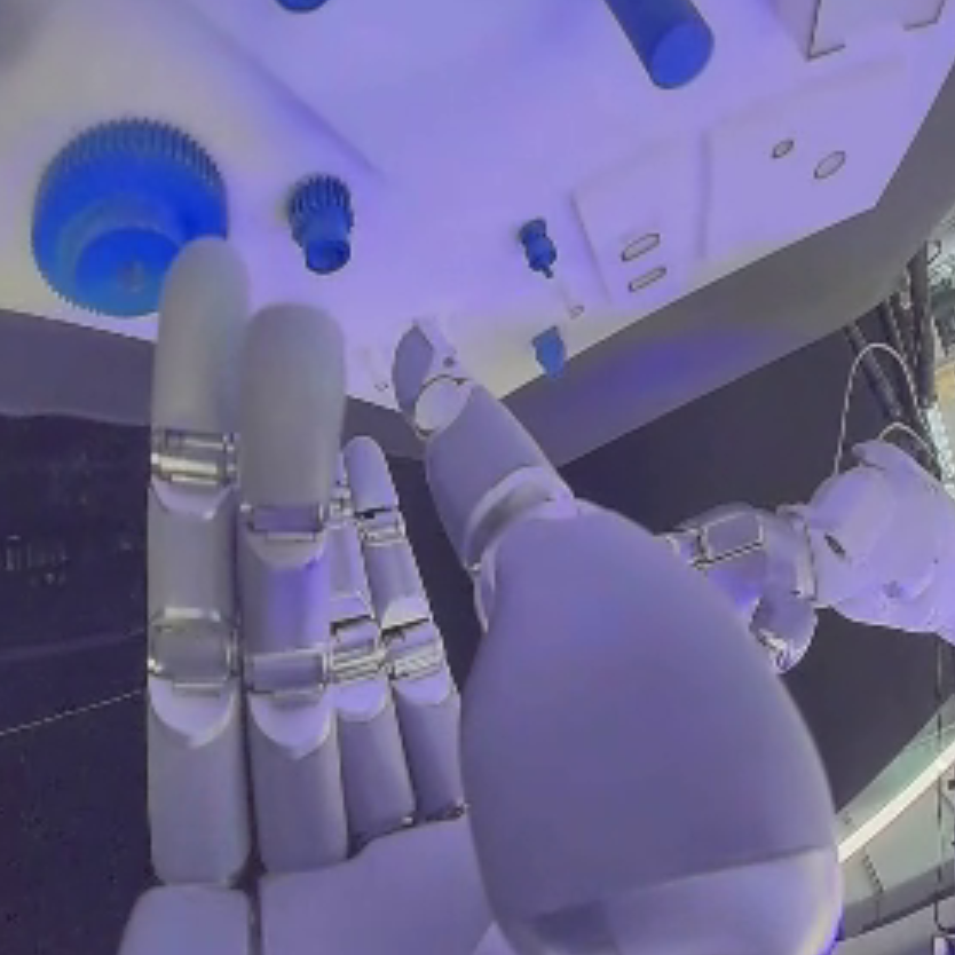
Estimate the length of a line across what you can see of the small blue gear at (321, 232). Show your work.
Real span ≈ 2.7 cm
Edges: (321, 176), (321, 273)
Span in pixels = 273 - 176 = 97 px
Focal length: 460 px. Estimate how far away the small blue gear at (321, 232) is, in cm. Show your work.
Distance from the camera = focal length × real span / span in pixels = 460 × 2.7 / 97 = 12.8 cm
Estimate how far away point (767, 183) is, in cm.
19.2
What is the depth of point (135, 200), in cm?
8.5
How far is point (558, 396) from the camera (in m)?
0.433
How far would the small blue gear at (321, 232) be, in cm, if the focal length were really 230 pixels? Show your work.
Distance from the camera = focal length × real span / span in pixels = 230 × 2.7 / 97 = 6.4 cm
